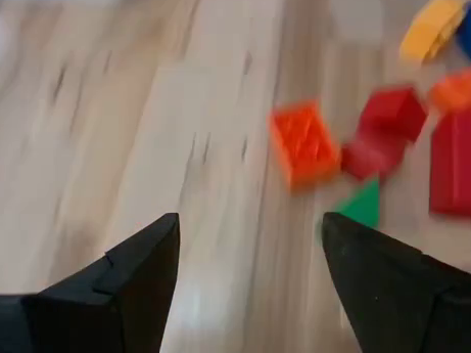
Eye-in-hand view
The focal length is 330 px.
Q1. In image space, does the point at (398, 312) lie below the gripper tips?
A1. Yes.

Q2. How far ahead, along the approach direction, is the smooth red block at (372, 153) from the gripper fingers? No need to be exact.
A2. Estimated 10 cm.

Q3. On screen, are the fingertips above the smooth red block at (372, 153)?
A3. No.

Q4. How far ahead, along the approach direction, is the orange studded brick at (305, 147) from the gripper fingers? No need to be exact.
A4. Estimated 10 cm.

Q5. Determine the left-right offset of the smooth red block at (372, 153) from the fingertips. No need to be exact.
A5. Maybe 8 cm right.

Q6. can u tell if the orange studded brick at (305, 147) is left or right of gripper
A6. I'm going with right.

